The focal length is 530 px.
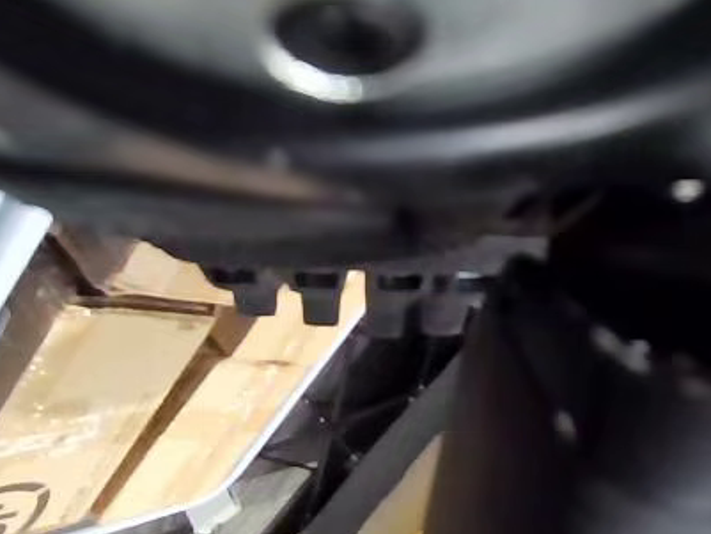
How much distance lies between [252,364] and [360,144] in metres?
0.445

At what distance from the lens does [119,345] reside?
380 millimetres

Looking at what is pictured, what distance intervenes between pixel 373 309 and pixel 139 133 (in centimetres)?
7.0

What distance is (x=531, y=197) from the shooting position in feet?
0.186

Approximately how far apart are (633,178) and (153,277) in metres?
0.358

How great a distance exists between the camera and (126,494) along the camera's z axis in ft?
1.567

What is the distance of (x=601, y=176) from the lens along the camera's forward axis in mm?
54

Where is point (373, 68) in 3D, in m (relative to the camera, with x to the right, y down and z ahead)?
(0.002, -0.017, 0.050)

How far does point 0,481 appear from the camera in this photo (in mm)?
385

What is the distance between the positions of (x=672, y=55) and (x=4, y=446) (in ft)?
1.474

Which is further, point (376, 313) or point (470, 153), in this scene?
point (376, 313)

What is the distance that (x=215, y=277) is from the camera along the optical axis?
11.5 cm

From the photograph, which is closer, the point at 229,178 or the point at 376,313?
the point at 229,178

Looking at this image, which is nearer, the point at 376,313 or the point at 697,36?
the point at 697,36

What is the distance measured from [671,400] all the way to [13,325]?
0.389 metres

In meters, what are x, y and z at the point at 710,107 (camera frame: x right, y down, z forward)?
(0.031, -0.014, 0.049)

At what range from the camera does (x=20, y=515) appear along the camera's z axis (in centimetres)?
42.3

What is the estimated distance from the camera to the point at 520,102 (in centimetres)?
5.0

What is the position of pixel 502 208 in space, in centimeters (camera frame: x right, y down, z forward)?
(1.6, -0.6, 5.9)

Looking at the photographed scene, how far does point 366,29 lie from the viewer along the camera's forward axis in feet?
0.157
